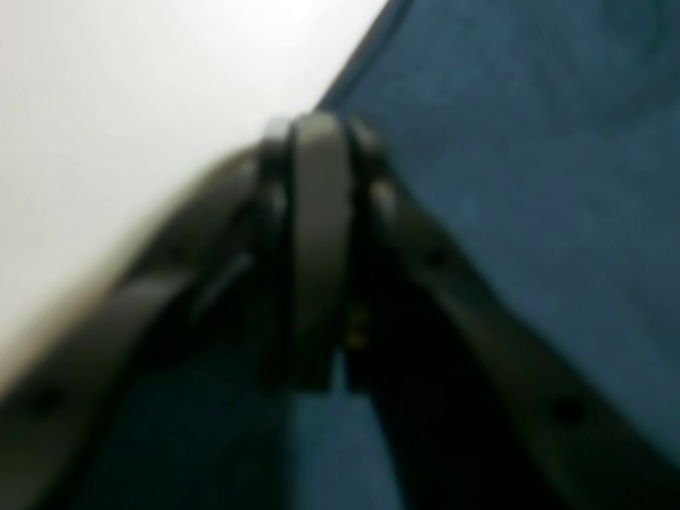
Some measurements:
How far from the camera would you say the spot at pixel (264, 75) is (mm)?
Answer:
114 millimeters.
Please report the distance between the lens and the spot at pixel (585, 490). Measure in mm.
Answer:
59 millimeters.
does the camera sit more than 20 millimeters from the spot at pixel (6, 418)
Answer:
Yep.
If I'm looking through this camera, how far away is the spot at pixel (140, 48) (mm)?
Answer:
105 millimeters.
